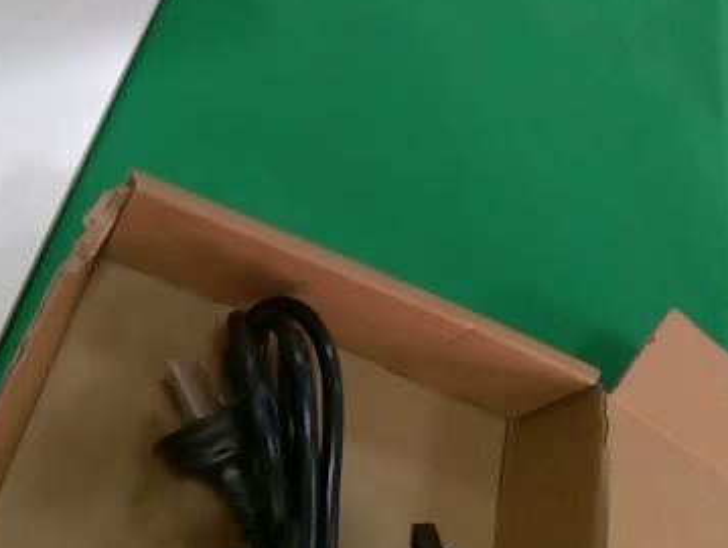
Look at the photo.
Depth-wise, which is further back, point column 471, row 65 or point column 100, row 76? Answer in a sentence. Answer: Ranking point column 471, row 65 and point column 100, row 76 by depth, the farther comes out as point column 471, row 65.
Depth-wise, which is further back, point column 195, row 9 or point column 114, row 344? Answer in a sentence. Answer: Ranking point column 195, row 9 and point column 114, row 344 by depth, the farther comes out as point column 195, row 9.
How distant is point column 114, row 344 from point column 522, row 510? I need it in cm. Answer in a sentence. Answer: The direct distance between point column 522, row 510 and point column 114, row 344 works out to 15.6 centimetres.
I want to know how far point column 471, row 65 is from point column 100, row 76. I need it in cm. Answer in a sentence. Answer: The Euclidean distance from point column 471, row 65 to point column 100, row 76 measures 17.9 centimetres.
Along the viewing direction, how far away is point column 522, row 510? I need it in cm. Answer in a sentence. Answer: The estimated depth of point column 522, row 510 from the camera is 29.2 centimetres.
What's the distance from my viewpoint to point column 568, row 429? I need it in cm. Answer in a sentence. Answer: The range from the camera to point column 568, row 429 is 28.8 centimetres.
What is the depth value of point column 445, row 327? I need it in cm. Answer in a sentence. Answer: In camera coordinates, point column 445, row 327 has a depth of 26.8 centimetres.
Not the pixel distance, the real one: how far is point column 445, row 327 from point column 568, row 429? I need it in cm. Answer in a sentence. Answer: Point column 445, row 327 and point column 568, row 429 sit about 6.2 centimetres from each other.
